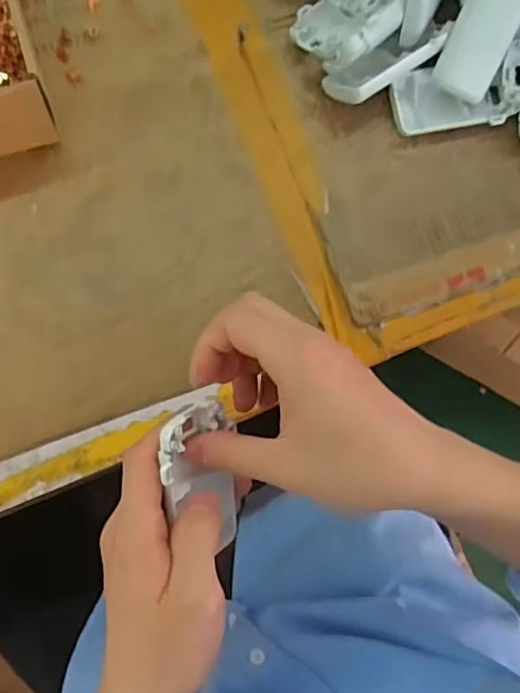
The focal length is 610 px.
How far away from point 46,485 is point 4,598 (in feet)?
0.715

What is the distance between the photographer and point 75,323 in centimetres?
41.7

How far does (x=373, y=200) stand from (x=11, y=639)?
48.7cm

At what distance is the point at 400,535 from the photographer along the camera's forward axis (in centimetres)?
49.2

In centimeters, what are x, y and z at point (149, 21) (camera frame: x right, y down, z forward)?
(-7.9, -23.0, 45.5)

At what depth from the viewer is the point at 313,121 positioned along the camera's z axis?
0.453 metres

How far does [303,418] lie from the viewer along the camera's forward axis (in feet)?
0.896

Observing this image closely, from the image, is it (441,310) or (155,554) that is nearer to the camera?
(155,554)

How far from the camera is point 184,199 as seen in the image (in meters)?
0.437

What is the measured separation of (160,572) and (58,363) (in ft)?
0.623

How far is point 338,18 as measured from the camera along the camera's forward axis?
45.5 cm

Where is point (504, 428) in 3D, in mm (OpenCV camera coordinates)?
(473, 161, 1167)

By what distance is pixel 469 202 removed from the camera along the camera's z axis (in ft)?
1.492

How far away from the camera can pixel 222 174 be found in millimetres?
438

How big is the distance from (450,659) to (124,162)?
413 millimetres

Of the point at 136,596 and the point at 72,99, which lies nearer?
the point at 136,596

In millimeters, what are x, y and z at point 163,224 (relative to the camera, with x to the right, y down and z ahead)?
(-67, -84, 433)

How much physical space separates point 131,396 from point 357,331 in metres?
0.162

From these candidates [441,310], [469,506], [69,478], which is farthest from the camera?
[441,310]

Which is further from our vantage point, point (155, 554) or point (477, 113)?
point (477, 113)

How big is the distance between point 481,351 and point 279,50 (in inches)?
25.28

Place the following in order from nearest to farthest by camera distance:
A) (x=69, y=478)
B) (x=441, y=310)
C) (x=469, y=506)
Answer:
(x=469, y=506)
(x=69, y=478)
(x=441, y=310)

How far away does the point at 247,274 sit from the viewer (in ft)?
1.405
